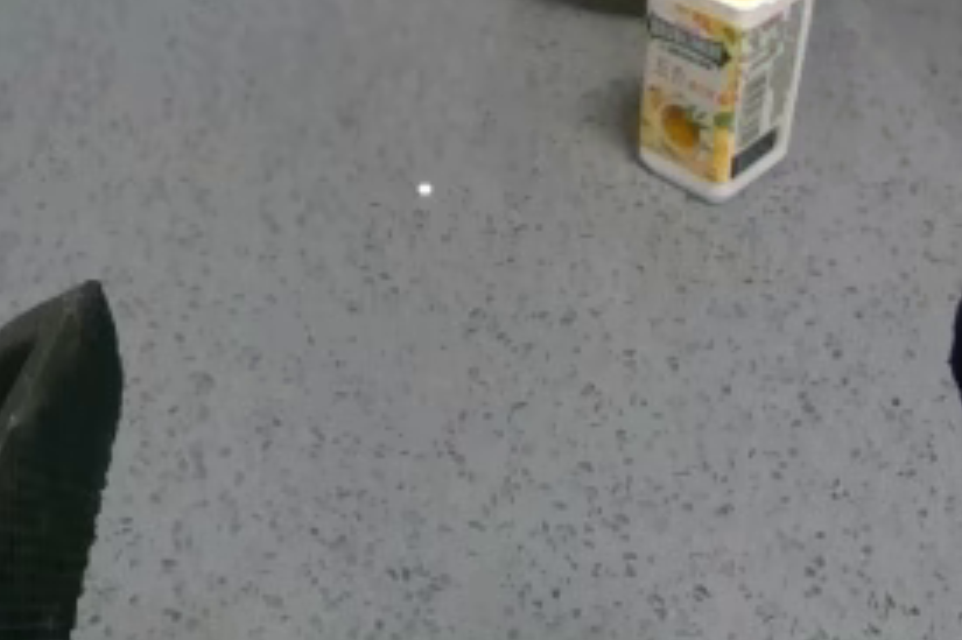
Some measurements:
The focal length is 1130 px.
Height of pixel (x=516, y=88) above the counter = 0.000 meters
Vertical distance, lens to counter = 0.258 meters
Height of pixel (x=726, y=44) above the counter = 0.064 meters
